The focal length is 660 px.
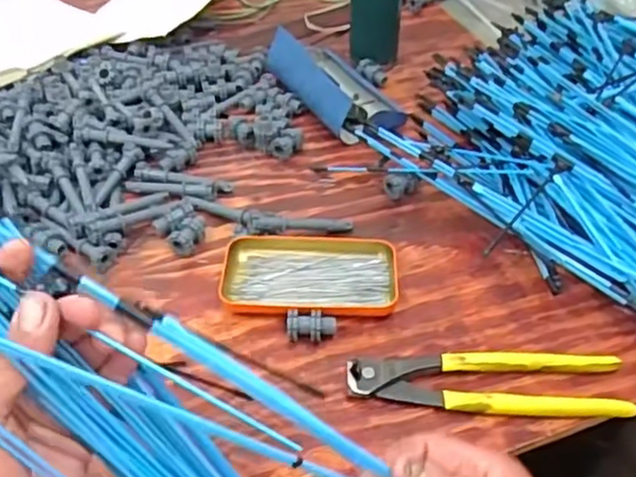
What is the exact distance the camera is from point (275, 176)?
678 millimetres

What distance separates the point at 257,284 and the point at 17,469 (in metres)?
0.292

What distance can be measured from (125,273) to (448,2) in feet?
2.150

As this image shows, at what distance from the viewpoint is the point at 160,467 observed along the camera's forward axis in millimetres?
351

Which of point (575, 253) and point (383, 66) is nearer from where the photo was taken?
point (575, 253)

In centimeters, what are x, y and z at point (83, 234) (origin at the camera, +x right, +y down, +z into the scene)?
(-20.8, -0.3, 58.3)

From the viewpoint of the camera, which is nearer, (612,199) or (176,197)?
(612,199)

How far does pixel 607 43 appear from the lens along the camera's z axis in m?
0.728

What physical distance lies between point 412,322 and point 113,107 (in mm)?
411

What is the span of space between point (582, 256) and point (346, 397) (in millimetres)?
232

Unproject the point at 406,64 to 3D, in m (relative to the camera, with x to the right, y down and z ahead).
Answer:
(0.110, -0.217, 0.825)

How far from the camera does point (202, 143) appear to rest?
70.8 centimetres

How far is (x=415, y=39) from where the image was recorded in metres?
0.876

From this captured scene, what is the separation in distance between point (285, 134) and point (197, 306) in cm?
22.7

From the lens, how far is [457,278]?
57.6 cm

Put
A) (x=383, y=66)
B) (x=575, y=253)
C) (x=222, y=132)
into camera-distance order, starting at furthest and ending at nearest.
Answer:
(x=383, y=66) → (x=222, y=132) → (x=575, y=253)

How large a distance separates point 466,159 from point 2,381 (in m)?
0.519

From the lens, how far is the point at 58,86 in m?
0.759

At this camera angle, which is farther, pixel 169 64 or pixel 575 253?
pixel 169 64

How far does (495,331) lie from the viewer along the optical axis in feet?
1.742

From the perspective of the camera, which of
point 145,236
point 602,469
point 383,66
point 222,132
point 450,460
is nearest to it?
point 450,460

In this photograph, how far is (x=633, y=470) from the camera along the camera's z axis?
3.639 ft

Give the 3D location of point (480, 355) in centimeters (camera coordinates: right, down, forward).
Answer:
(12.2, 8.7, 49.4)
